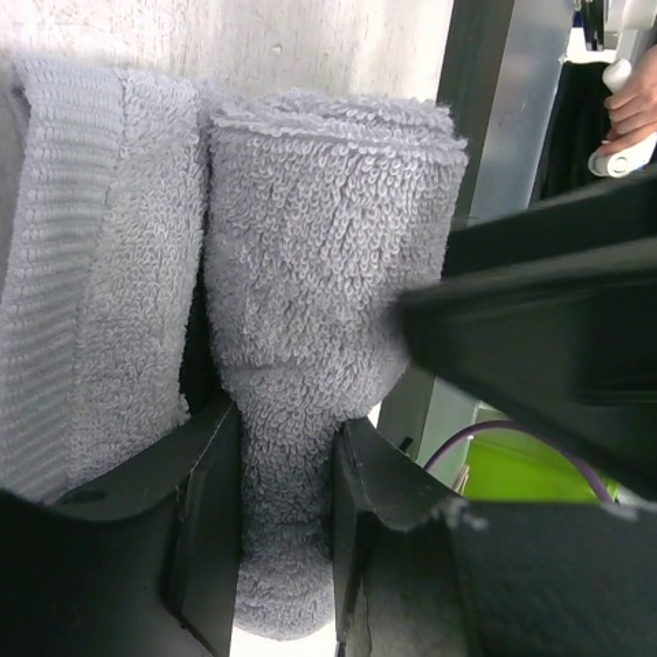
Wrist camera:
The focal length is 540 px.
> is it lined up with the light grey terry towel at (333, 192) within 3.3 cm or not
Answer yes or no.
no
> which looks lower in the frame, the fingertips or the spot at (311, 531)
the spot at (311, 531)
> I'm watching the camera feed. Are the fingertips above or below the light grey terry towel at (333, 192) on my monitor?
below
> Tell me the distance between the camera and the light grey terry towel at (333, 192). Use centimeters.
10
